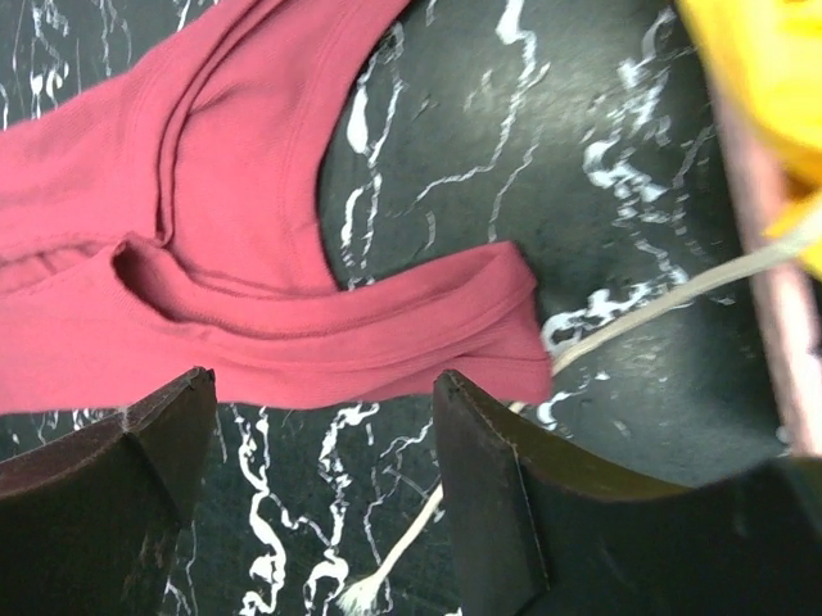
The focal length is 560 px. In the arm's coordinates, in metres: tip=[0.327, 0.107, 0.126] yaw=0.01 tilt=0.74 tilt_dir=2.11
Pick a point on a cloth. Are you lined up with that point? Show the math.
Cloth: pixel (93, 257)
Spot straight below the gripper: (420, 306)
Gap right in the picture ≈ -0.184 m
Gap up in the picture ≈ 0.011 m
Picture right, in the arm's axes = (cos(yaw), sin(yaw)) = (cos(0.01), sin(0.01)) = (1.000, 0.010)
Picture up, in the arm's axes = (-sin(yaw), cos(yaw)) = (-0.010, 1.000)
Move = gap right × picture right + gap up × picture up = -0.184 × (1.000, 0.010) + 0.011 × (-0.010, 1.000) = (-0.184, 0.009) m
Goal = tip + move = (0.327, 0.107) + (-0.184, 0.009) = (0.143, 0.116) m
Distance to move = √((-0.184)² + 0.009²) = 0.184 m
Lined up (within 0.02 m)? 0.184 ≥ 0.02, so no
